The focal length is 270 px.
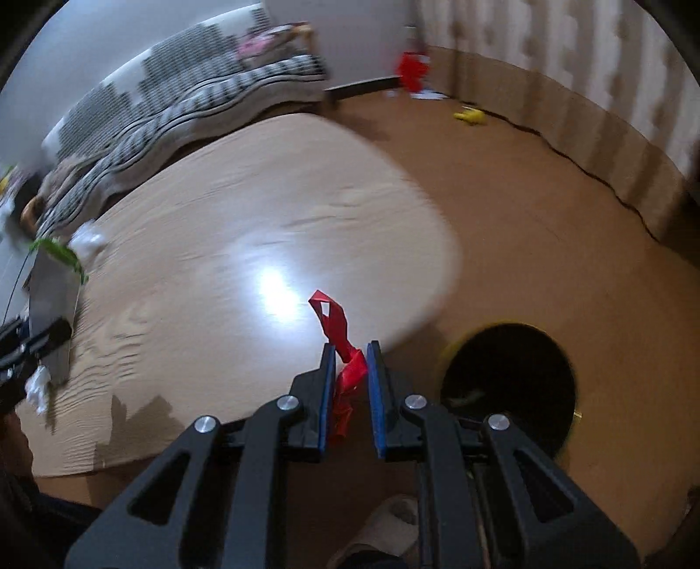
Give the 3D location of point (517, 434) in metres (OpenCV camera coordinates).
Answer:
(0.052, 0.046, 0.062)

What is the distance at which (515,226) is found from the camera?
79.8cm

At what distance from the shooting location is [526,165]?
39.59 inches

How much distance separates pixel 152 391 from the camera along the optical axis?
0.562 feet

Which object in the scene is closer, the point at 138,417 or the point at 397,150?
the point at 138,417

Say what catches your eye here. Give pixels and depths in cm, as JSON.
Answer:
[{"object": "wooden counter", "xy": [245, 244], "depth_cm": 24.9}, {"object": "small red ribbon", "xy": [339, 337], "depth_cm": 12.6}, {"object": "dark bin", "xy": [507, 385], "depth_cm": 46.4}]

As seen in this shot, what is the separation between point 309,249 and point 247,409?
142 millimetres

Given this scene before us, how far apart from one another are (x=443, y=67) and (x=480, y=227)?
1.53 metres

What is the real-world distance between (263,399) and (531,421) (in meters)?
0.50

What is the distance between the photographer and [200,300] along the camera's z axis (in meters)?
0.22

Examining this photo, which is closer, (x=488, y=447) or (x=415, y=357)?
(x=488, y=447)

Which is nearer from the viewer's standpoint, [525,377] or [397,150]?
[525,377]

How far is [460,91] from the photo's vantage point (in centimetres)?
145.6

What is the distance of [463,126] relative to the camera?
4.124ft

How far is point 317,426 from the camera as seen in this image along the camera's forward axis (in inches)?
2.93

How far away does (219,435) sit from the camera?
6.6 cm

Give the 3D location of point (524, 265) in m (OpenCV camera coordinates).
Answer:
(0.541, -0.064, 0.708)

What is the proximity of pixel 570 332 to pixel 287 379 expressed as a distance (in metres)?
0.78
